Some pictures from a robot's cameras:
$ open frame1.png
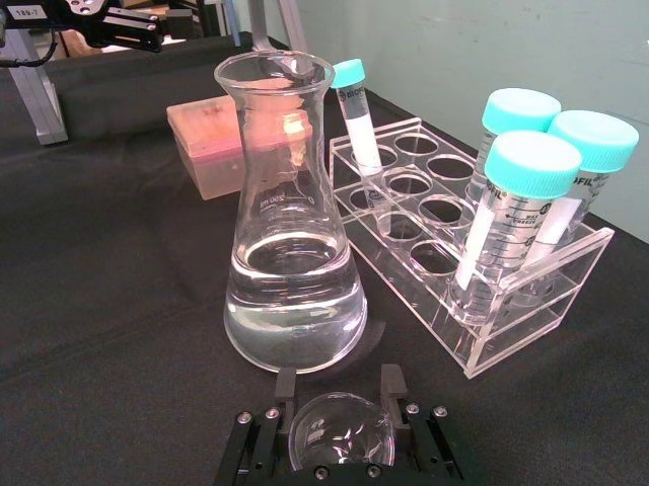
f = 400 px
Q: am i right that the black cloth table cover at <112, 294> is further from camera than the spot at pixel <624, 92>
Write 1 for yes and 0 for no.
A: 0
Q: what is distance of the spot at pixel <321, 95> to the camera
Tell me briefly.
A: 140 mm or so.
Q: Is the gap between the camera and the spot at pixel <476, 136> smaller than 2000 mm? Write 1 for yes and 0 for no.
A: 1
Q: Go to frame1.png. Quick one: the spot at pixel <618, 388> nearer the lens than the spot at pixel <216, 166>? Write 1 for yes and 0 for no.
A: 1
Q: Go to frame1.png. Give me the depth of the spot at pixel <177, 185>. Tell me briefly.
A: Depth: 353 mm.
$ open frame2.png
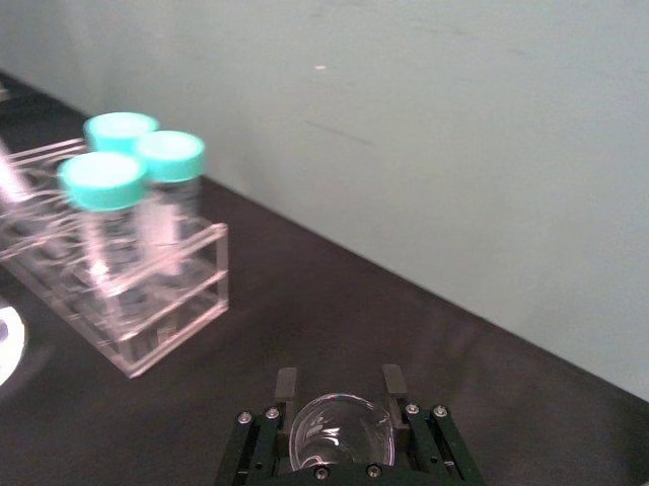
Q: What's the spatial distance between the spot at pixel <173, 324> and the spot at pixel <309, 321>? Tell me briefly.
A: Around 88 mm, point to point.
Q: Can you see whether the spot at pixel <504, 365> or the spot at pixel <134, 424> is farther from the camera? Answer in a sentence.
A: The spot at pixel <504, 365> is more distant.
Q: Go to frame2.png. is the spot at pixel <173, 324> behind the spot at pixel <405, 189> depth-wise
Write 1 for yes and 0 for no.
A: 0
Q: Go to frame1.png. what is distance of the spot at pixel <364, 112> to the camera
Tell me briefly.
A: Maybe 242 mm.
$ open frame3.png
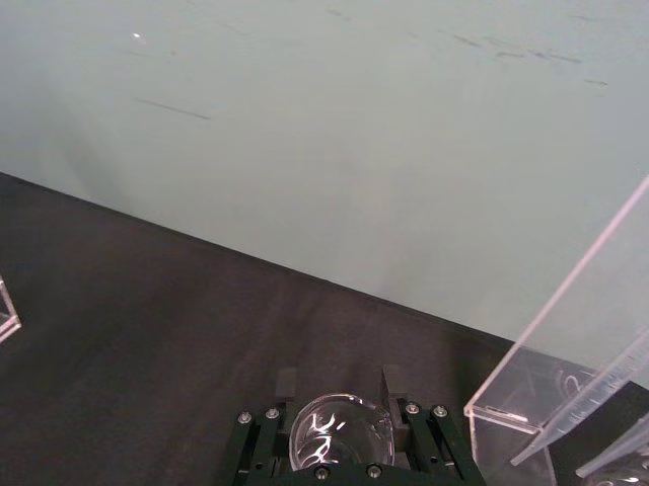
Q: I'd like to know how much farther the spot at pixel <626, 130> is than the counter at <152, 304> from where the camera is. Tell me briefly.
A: Just about 157 mm.
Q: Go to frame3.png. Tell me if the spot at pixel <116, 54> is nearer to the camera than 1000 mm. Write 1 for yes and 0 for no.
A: 1
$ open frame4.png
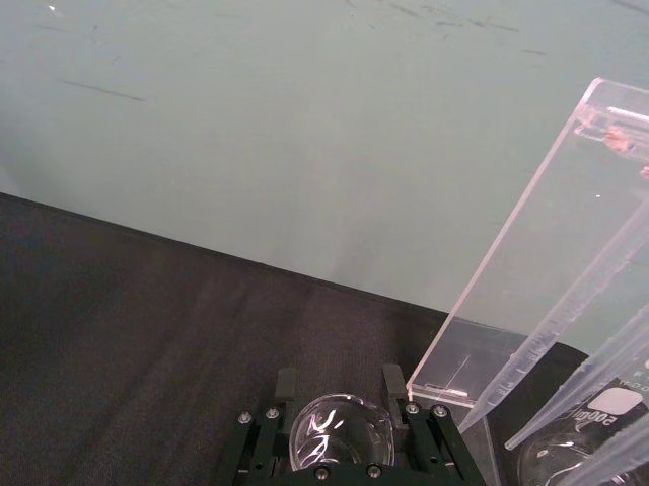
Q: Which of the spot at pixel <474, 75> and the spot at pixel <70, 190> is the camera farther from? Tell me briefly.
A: The spot at pixel <70, 190>.
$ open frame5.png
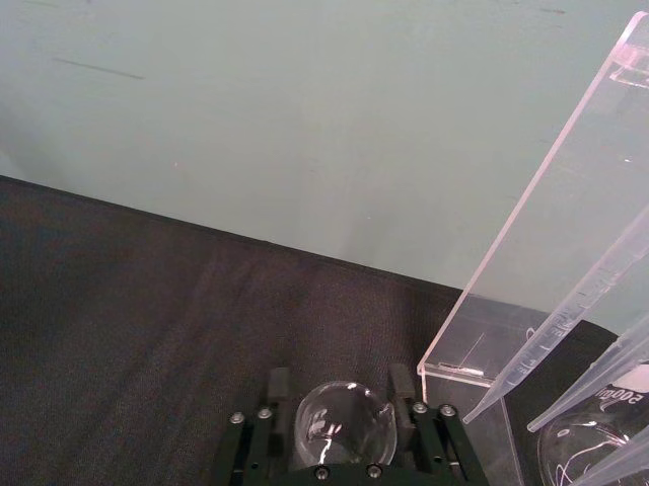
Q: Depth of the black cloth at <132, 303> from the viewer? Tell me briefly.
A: Roughly 227 mm.
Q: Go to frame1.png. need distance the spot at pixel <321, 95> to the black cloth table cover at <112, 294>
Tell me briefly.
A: Roughly 201 mm in a straight line.
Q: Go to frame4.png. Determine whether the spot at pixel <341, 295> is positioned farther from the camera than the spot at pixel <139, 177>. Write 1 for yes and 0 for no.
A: 0
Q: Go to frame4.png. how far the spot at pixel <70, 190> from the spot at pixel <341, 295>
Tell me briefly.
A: About 548 mm, straight-line.
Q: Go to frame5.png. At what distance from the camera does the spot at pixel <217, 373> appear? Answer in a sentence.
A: It's about 207 mm away.
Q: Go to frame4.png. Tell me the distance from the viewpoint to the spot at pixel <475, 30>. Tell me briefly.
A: 401 mm, roughly.
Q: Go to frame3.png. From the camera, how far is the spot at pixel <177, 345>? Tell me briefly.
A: Looks like 246 mm.
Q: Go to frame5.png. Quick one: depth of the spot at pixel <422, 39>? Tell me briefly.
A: Close to 412 mm.
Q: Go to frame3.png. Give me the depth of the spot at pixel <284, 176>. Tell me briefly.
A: Approximately 585 mm.
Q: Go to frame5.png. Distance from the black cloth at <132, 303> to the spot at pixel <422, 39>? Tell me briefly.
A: Looks like 374 mm.
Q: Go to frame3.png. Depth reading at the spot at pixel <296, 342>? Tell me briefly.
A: 264 mm or so.
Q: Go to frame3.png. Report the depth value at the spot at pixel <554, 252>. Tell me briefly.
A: 529 mm or so.
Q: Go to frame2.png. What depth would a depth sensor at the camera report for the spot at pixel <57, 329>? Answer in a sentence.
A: The spot at pixel <57, 329> sits about 243 mm away.
